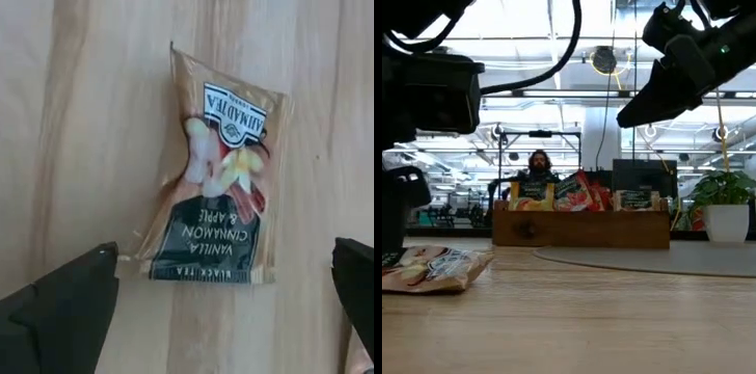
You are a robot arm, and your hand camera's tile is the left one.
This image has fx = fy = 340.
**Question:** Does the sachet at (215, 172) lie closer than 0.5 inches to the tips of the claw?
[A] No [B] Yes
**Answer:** A

